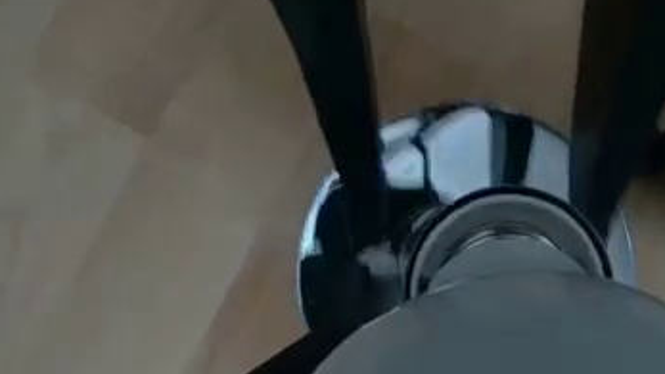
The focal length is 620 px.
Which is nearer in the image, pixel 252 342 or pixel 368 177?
pixel 368 177

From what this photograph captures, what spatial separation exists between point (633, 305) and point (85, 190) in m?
0.172

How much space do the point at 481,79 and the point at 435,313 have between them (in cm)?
13.7

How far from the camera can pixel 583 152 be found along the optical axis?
114 millimetres

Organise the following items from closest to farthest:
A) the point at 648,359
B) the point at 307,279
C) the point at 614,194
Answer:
the point at 648,359 → the point at 614,194 → the point at 307,279

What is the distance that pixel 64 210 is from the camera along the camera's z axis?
0.652ft

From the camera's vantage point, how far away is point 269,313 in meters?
0.190

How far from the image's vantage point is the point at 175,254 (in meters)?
0.194

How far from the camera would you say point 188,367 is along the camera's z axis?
191 mm

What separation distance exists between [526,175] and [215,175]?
0.093 m

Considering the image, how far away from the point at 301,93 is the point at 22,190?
0.284 feet

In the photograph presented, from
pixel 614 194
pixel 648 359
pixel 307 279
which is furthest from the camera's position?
pixel 307 279

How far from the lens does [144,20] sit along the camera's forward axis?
0.201 meters

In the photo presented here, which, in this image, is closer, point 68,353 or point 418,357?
point 418,357

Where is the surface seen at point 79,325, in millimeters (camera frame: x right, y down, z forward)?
(-73, 41, 195)

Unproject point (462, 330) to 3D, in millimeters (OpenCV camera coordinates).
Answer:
(13, 15, 61)

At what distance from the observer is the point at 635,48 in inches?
3.84

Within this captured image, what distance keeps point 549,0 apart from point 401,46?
4.8 centimetres

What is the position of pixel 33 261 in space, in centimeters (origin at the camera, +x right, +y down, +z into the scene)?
(-8.6, 2.2, 19.8)

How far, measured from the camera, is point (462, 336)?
0.061 m

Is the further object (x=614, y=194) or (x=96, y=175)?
(x=96, y=175)

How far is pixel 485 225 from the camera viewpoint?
0.113 meters
